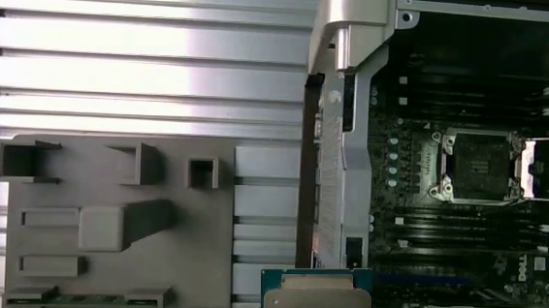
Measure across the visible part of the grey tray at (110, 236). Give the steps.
Physical span ≈ 21.7 cm
Edge pixels: (8, 241), (231, 246)
Span in pixels = √((231 − 8)² + (246 − 241)²) = 223 px
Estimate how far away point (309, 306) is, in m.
0.150
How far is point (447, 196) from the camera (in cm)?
38.2
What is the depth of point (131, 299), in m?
0.360
